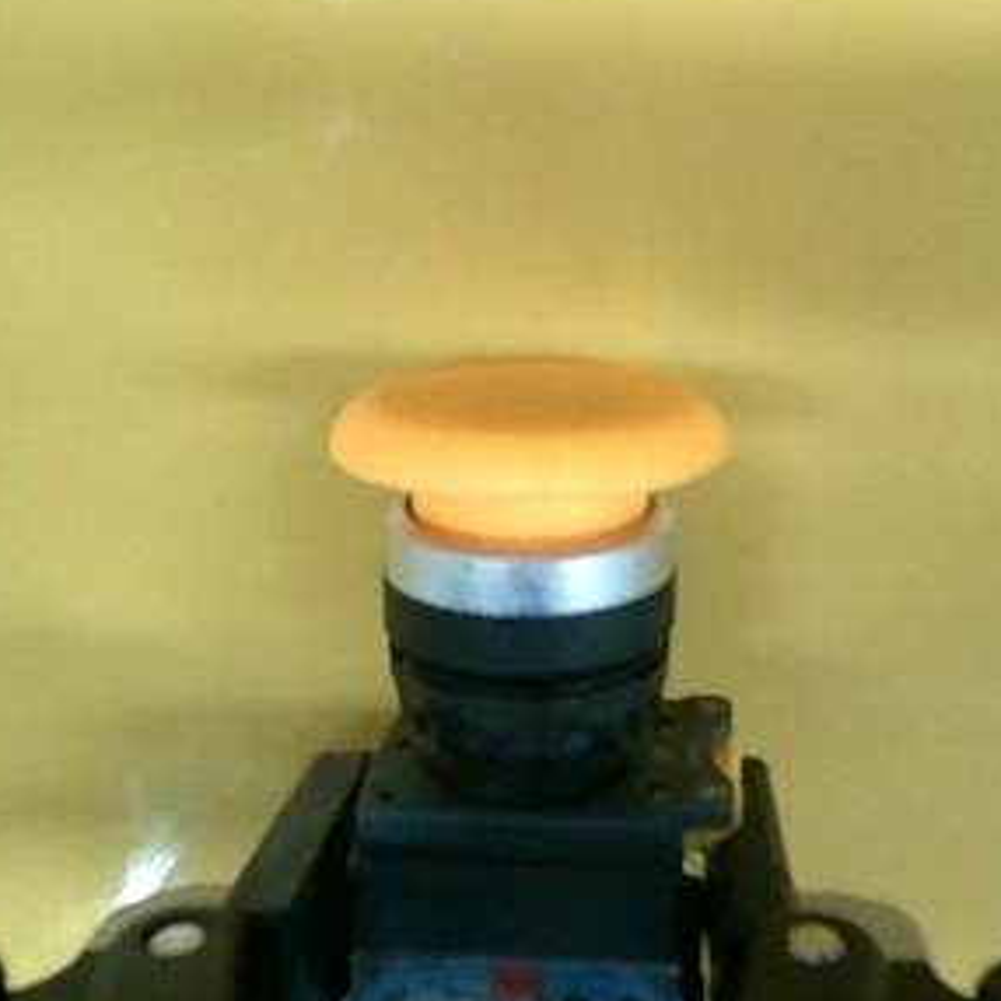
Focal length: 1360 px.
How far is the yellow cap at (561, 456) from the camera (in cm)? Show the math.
Real size ~ 3.9 cm
Opposite edges: (334, 456), (722, 456)
Size in pixels = 722 - 334 = 388 px
Depth = focal length * real size / size in pixels = 1360 * 3.9 / 388 = 13.7 cm
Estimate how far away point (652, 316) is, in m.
0.156
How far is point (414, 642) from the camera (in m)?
0.134
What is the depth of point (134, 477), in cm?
15.7
